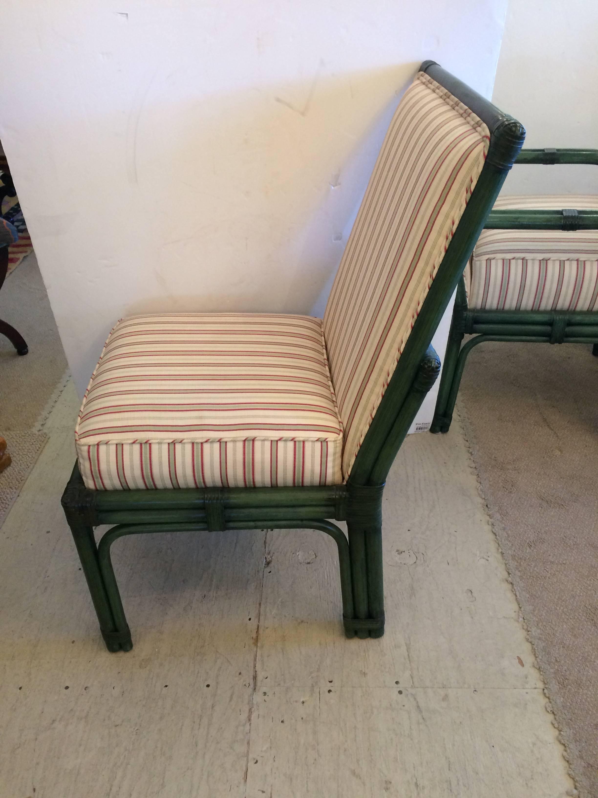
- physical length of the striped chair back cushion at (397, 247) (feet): 2
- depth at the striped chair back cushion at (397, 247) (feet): 4
